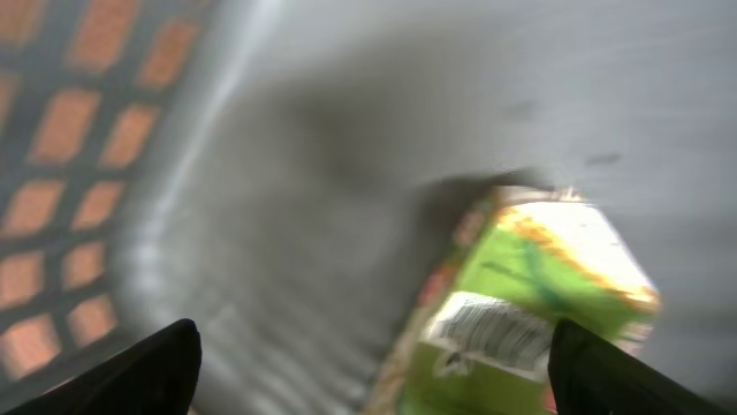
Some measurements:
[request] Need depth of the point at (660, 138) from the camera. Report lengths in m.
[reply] 0.124
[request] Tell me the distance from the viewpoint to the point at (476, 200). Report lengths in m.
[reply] 0.141
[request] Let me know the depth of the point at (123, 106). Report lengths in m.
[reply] 0.143
